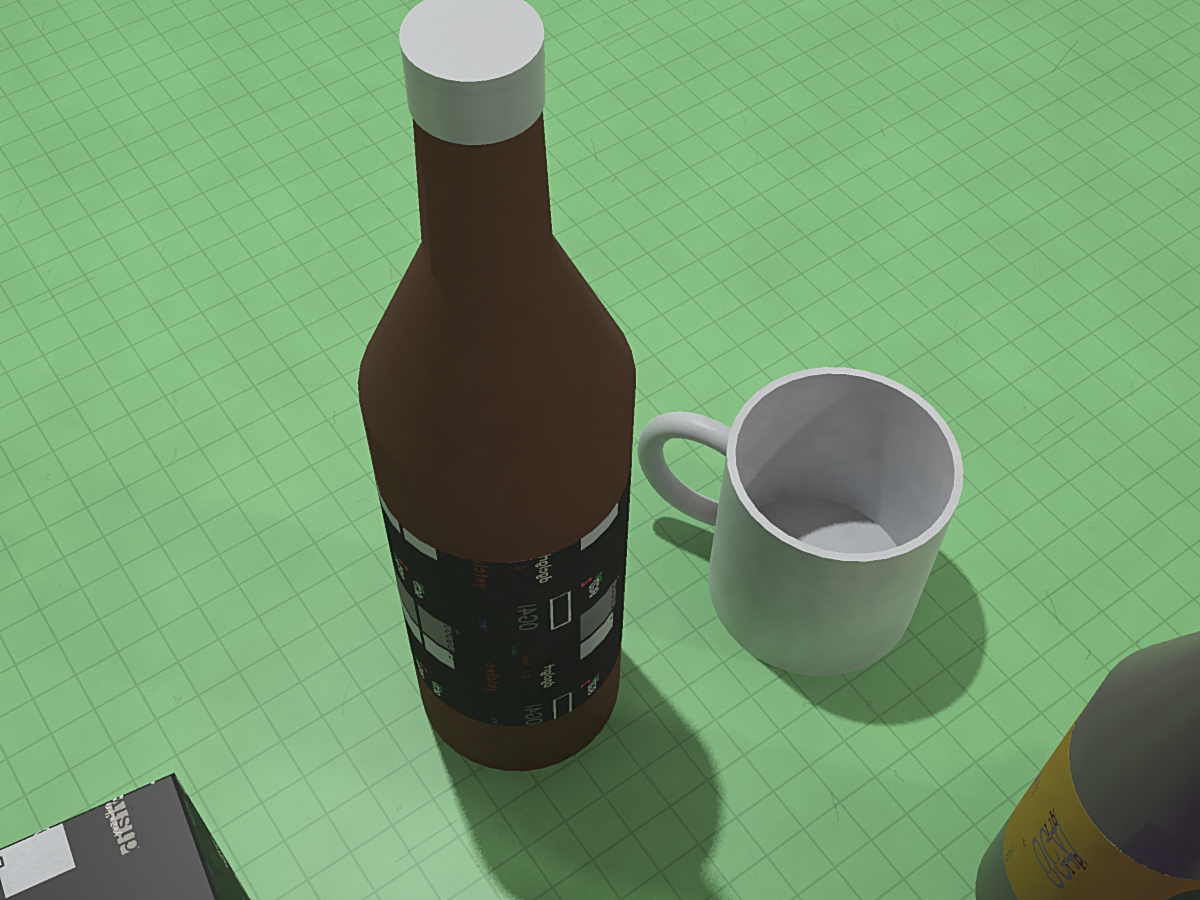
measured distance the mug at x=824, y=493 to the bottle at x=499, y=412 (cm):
25.7
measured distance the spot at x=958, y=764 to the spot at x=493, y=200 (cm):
31.2
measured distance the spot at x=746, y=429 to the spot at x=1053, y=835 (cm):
17.5
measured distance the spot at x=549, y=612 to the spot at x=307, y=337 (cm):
25.9
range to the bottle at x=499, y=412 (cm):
35.3
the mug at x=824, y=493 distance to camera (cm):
58.0
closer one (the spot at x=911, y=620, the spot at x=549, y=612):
spot at x=549, y=612
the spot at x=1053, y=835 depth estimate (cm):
41.6
